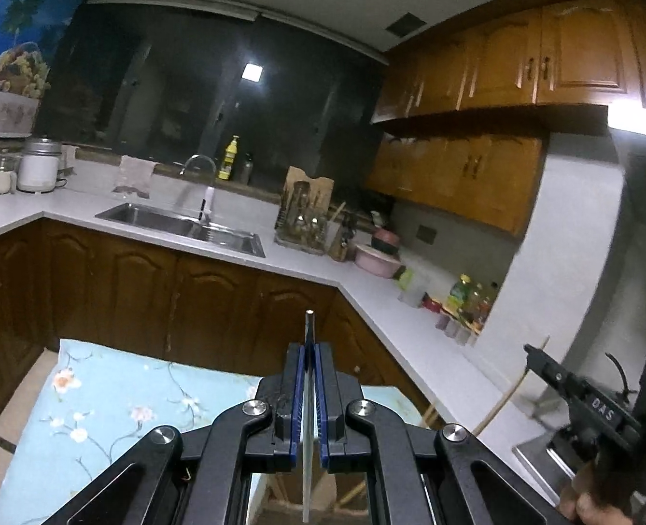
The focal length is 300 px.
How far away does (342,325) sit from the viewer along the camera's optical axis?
1.222 meters

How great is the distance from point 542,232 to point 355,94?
154.0 centimetres

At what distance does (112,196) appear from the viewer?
1.399 metres

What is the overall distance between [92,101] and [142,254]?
129.5 cm

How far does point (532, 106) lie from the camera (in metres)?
0.691

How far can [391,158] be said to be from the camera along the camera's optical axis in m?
1.700

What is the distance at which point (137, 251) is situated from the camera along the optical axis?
41.65 inches

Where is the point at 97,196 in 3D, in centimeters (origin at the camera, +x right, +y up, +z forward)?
(-128.4, 39.7, 132.8)

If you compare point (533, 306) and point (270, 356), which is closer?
point (533, 306)

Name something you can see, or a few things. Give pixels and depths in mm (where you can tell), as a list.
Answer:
- slim metal chopstick (306, 465)
- floral cloth (93, 407): 328 mm
- wooden utensil holder (291, 514): 234 mm

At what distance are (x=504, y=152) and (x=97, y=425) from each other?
136.0 cm

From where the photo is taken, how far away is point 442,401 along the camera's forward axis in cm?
63.4

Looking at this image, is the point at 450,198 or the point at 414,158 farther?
the point at 414,158

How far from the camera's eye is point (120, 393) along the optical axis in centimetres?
38.8

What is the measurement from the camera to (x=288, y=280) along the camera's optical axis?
129.3 cm

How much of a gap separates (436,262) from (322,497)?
4.848 feet

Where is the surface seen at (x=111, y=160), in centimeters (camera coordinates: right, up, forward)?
(-122.2, 61.8, 134.7)

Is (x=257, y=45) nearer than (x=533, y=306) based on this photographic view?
No
